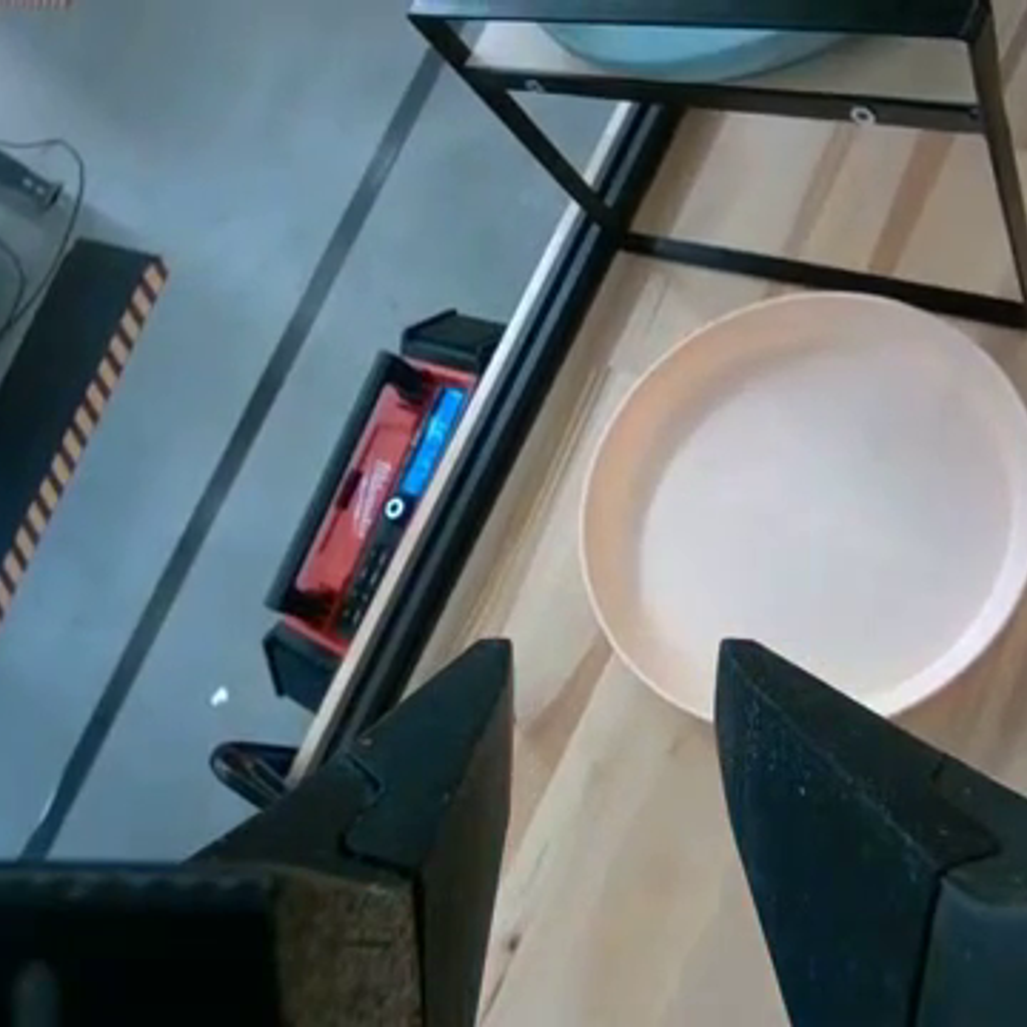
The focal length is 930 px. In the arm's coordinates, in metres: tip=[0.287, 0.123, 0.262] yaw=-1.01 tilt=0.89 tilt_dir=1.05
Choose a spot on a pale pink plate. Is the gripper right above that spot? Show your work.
Pale pink plate: pixel (811, 509)
Going straight down, the gripper lands at: (963, 838)
Error right in the picture ~ -0.037 m
Error up in the picture ~ 0.133 m
Picture right, in the arm's axes = (cos(yaw), sin(yaw)) = (cos(-1.01), sin(-1.01)) = (0.532, -0.847)
Picture up, in the arm's axes = (-sin(yaw), cos(yaw)) = (0.847, 0.532)
Move = error right * picture right + error up * picture up = -0.037 * (0.532, -0.847) + 0.133 * (0.847, 0.532) = (0.093, 0.102) m
New position = tip + move = (0.287, 0.123) + (0.093, 0.102) = (0.380, 0.225) m
Length of the move = sqrt(0.093**2 + 0.102**2) = 0.138 m
Lined up (within 0.02 m)? 0.138 >= 0.02, so no
